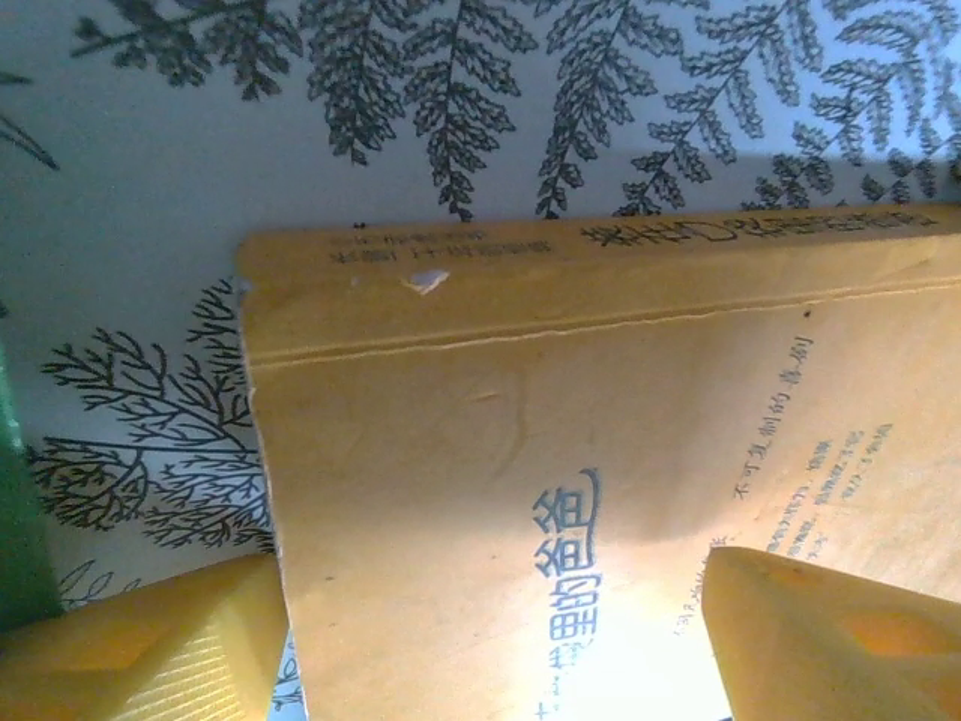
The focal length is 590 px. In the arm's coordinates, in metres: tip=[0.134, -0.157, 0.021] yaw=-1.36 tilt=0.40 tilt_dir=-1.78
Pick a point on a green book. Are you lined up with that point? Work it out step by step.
Green book: at (12, 526)
Spot straight below the gripper: (496, 575)
Offset right in the picture ≈ -0.059 m
Offset up in the picture ≈ 0.026 m
Picture right, in the arm's axes = (cos(yaw), sin(yaw)) = (cos(-1.36), sin(-1.36)) = (0.209, -0.978)
Picture up, in the arm's axes = (-sin(yaw), cos(yaw)) = (0.978, 0.209)
Move = offset right * picture right + offset up * picture up = -0.059 * (0.209, -0.978) + 0.026 * (0.978, 0.209) = (0.013, 0.063) m
New position = tip + move = (0.134, -0.157) + (0.013, 0.063) = (0.147, -0.094) m
Distance to move = sqrt(0.013^2 + 0.063^2) = 0.064 m
Lined up (within 0.02 m)? 0.064 >= 0.02, so no
